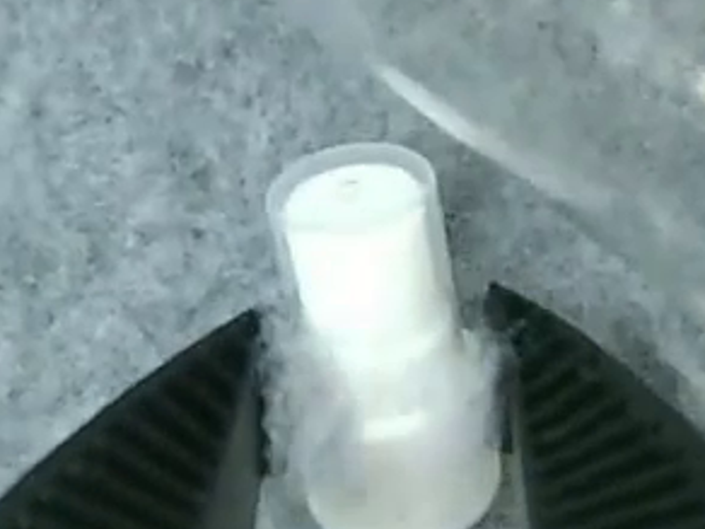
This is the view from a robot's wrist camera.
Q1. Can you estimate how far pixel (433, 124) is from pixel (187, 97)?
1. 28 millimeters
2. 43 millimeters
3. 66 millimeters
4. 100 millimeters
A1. 1. 28 millimeters

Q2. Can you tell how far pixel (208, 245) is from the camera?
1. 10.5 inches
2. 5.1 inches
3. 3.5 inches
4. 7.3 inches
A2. 2. 5.1 inches

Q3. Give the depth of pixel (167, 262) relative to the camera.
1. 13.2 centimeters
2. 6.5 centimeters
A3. 1. 13.2 centimeters

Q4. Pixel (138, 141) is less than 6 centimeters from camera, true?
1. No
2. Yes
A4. 1. No

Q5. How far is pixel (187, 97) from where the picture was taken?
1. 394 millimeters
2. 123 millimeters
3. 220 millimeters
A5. 2. 123 millimeters

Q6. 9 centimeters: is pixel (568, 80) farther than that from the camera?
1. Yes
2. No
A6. 1. Yes

